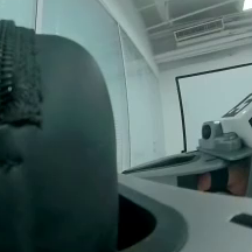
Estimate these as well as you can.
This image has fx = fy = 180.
Along the viewing direction, how far away is point (145, 149)? Use metres. Roughly is fine. Format: JSON -> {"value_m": 2.1}
Identify whichever of point (100, 57) and point (122, 89) lies farther from the camera. Format: JSON -> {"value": "point (122, 89)"}
Compute the depth of point (125, 9) in camera coordinates. Use metres. Roughly is fine. Format: JSON -> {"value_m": 2.1}
If you measured from the camera, would point (132, 118) or point (158, 15) be closer? Format: JSON -> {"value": "point (132, 118)"}
From where this photo was taken, how far away is point (192, 53)? Use metres. Roughly is fine. Format: JSON -> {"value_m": 3.4}
